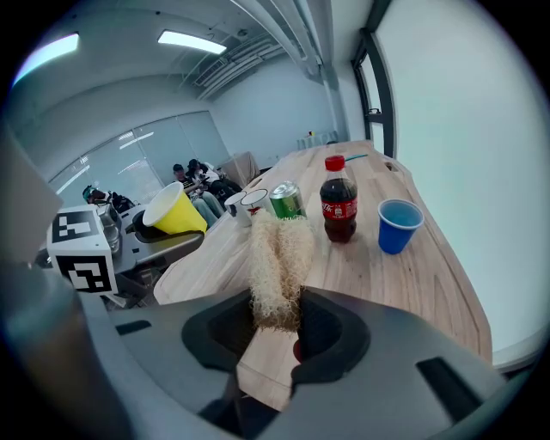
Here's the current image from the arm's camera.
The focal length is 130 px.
<question>Which is farther away in this picture, pixel [207, 188] or pixel [182, 219]?</question>
<answer>Pixel [207, 188]</answer>
<question>For this image, determine the depth of pixel [353, 271].</question>
<answer>Roughly 193 millimetres</answer>
<question>Say how far pixel [207, 188] is from pixel [362, 242].</question>
<answer>Roughly 2497 millimetres</answer>
<question>What's the camera's distance to pixel [261, 148]?</question>
<answer>Roughly 3248 millimetres</answer>
<question>camera to pixel [297, 320] distance pls</question>
<answer>Roughly 82 millimetres</answer>
